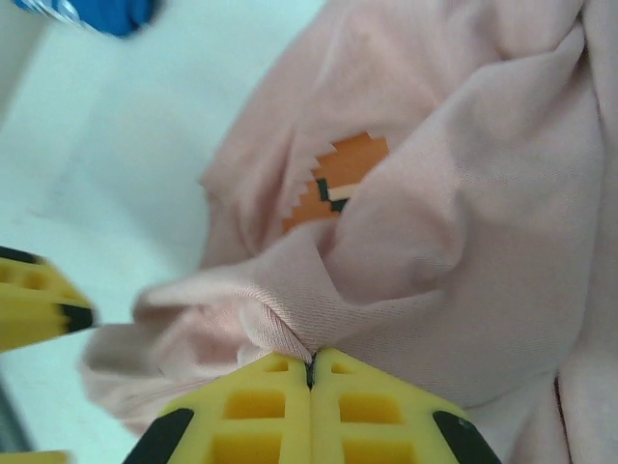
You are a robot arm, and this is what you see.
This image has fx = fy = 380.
### Identify the one closer to the camera: the surface at x=266, y=181 or the surface at x=470, y=101. Format: JSON
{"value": "surface at x=470, y=101"}

### Work out how far the surface at x=473, y=218 is from the surface at x=86, y=35. Give it in metres. Format: JSON
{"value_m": 0.477}

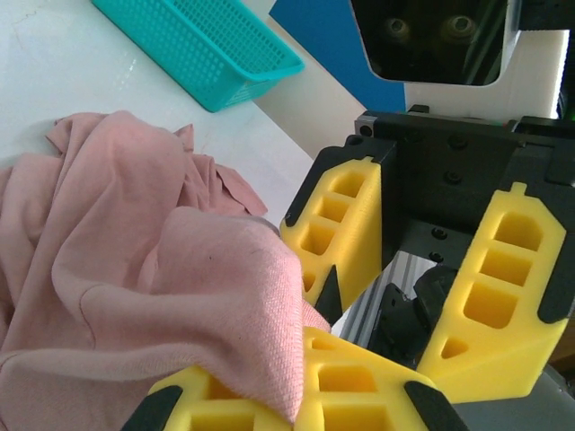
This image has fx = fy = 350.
### Identify the one closer to the camera: the surface at x=57, y=224 or the surface at x=206, y=127. Format: JSON
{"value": "surface at x=57, y=224"}

### Work out how far the surface at x=57, y=224 is from the surface at x=450, y=15. Give it in metres. Format: JSON
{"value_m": 0.277}

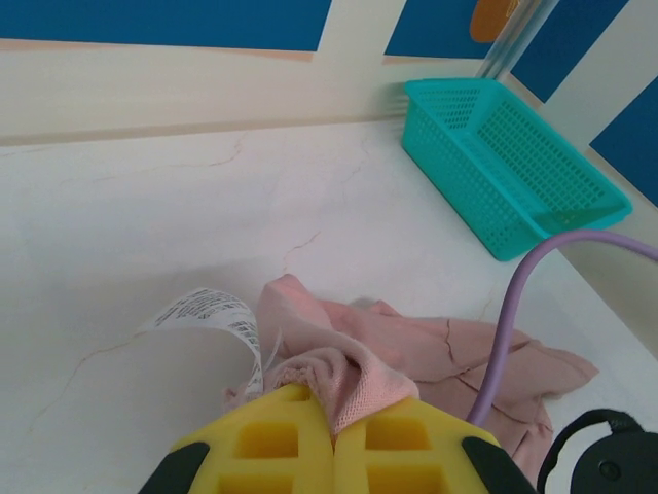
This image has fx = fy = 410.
### Identify the one closer to the camera: the surface at x=90, y=32 or the surface at x=633, y=269. Format: JSON
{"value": "surface at x=90, y=32"}

### Work out how far the surface at x=90, y=32 is from the surface at x=98, y=462. Give it in metres. Format: JSON
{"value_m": 0.419}

